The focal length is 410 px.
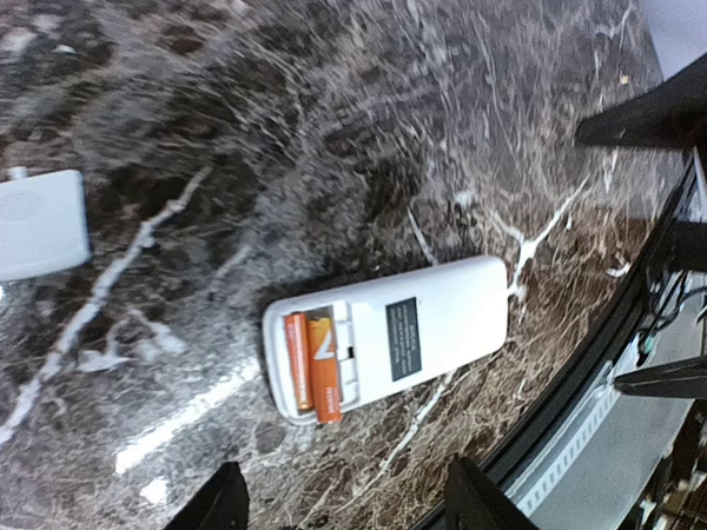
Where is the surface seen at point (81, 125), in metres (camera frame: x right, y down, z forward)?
(-0.100, -0.052, 0.120)

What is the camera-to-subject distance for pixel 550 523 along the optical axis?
1.072 feet

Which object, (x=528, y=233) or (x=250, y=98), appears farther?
(x=528, y=233)

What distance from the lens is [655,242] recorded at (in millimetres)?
364

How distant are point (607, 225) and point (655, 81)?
0.839 ft

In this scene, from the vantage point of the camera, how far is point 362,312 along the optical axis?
16.8 cm

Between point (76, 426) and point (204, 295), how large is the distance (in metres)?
0.080

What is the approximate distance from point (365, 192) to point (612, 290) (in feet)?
0.906

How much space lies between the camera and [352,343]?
16.7 cm

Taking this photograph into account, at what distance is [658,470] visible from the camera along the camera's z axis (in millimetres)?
540

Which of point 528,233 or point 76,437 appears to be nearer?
point 76,437

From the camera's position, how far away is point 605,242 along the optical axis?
0.303 m

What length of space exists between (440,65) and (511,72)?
64mm

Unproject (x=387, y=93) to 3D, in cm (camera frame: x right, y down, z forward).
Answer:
(1.7, -8.2, 18.3)

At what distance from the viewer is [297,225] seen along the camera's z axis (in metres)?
0.168

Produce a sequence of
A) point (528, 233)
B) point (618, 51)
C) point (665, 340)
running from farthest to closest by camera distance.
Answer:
point (665, 340), point (618, 51), point (528, 233)

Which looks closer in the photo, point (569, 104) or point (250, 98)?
point (250, 98)

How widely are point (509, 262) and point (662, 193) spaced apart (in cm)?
32.2

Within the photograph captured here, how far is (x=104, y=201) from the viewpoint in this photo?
0.421 ft

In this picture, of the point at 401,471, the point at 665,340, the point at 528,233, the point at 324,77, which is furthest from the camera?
the point at 665,340

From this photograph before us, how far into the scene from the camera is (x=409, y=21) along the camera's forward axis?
0.185 meters

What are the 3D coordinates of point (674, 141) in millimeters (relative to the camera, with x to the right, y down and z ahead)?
(145, -55, 137)

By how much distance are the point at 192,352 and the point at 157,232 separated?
5.0 centimetres
